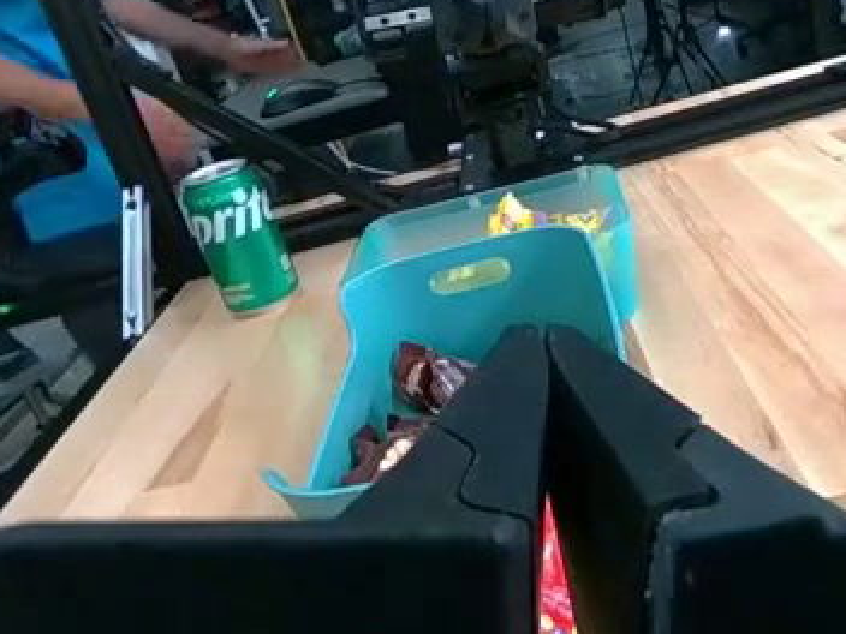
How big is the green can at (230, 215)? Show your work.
True size ≈ 12.4 cm
Opposite edges: (211, 163), (264, 305)
Size in the image = sqrt((264 - 211)^2 + (305 - 163)^2) = 152 px
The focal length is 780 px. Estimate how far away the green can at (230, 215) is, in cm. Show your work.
Depth = focal length * true size / size in the image = 780 * 12.4 / 152 = 63.6 cm
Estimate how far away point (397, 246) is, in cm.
58.6
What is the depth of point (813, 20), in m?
2.62
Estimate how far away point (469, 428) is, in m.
0.07
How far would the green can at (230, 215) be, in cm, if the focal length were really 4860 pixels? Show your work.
Depth = focal length * true size / size in the image = 4860 * 12.4 / 152 = 396.5 cm
